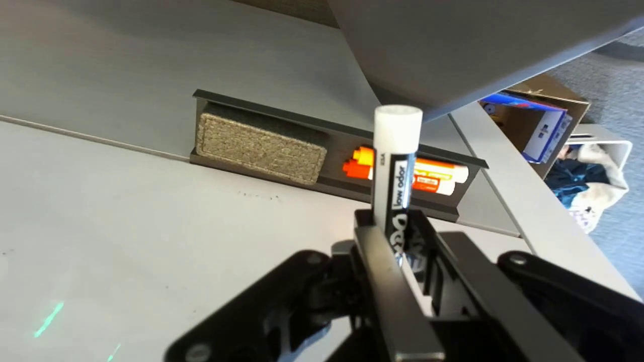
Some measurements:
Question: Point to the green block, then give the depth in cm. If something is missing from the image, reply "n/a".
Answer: n/a

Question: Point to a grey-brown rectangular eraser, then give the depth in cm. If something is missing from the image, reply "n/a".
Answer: (x=262, y=149), 37 centimetres

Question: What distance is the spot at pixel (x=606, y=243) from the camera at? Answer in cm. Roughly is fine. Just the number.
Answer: 162

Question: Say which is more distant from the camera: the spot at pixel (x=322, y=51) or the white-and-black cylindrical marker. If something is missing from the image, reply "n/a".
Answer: spot at pixel (x=322, y=51)

